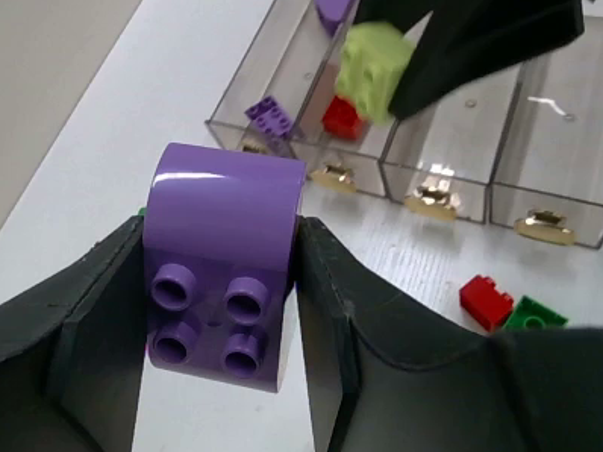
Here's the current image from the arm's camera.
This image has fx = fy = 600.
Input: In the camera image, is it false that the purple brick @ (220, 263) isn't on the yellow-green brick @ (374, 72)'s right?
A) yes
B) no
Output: B
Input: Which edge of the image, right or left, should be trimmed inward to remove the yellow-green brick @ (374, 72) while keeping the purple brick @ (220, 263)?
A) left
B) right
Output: B
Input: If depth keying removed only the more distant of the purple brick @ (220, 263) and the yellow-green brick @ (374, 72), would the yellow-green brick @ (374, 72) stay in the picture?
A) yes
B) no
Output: B
